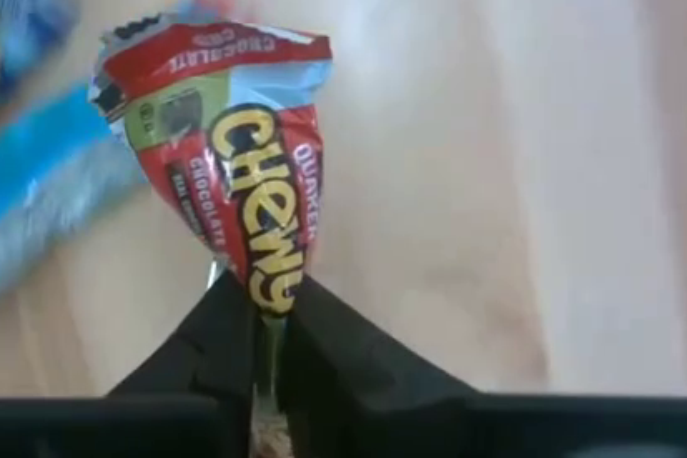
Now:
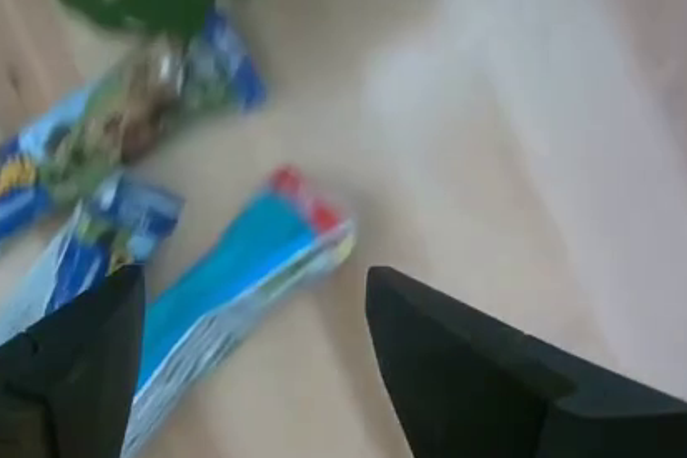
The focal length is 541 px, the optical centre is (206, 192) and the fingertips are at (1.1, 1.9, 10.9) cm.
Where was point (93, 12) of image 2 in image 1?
out of view
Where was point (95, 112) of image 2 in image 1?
out of view
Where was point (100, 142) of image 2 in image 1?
out of view
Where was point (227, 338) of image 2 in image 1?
[105, 185]
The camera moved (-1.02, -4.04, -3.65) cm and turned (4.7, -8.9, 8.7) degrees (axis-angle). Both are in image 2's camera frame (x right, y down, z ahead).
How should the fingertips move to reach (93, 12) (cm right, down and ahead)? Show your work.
In image 1: out of view, so can't triangulate
Depth ~ 15.5 cm
Right of the camera = (x - centre x) * depth / focal length = (93 - 206) * 15.5 / 541 = -3.2 cm
Down from the camera = (y - centre y) * depth / focal length = (12 - 192) * 15.5 / 541 = -5.2 cm
Offset = (right, down, depth) - fingertips = (-3.2, -5.2, 15.5) - (1.1, 1.9, 10.9) = (-4.3, -7.1, 4.6) cm
Between the fingers? no
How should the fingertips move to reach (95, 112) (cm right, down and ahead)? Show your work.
In image 1: out of view, so can't triangulate
Depth ~ 19.3 cm
Right of the camera = (x - centre x) * depth / focal length = (95 - 206) * 19.3 / 541 = -4.0 cm
Down from the camera = (y - centre y) * depth / focal length = (112 - 192) * 19.3 / 541 = -2.9 cm
Offset = (right, down, depth) - fingertips = (-4.0, -2.9, 19.3) - (1.1, 1.9, 10.9) = (-5.1, -4.8, 8.4) cm
Between the fingers? no
